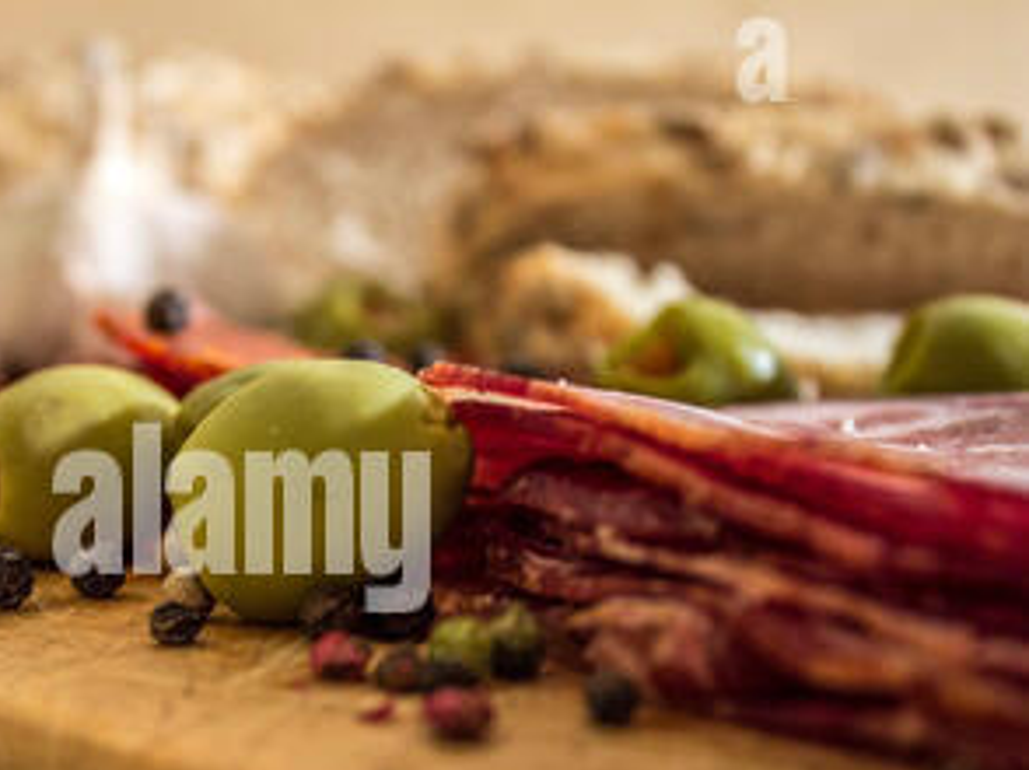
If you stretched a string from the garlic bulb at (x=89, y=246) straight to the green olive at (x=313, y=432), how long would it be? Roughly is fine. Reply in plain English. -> The distance separating the garlic bulb at (x=89, y=246) and the green olive at (x=313, y=432) is roughly 6 inches.
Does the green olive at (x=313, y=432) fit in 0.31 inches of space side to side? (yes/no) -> No.
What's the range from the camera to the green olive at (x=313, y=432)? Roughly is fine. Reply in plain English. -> The distance between the lens and the green olive at (x=313, y=432) is 9 inches.
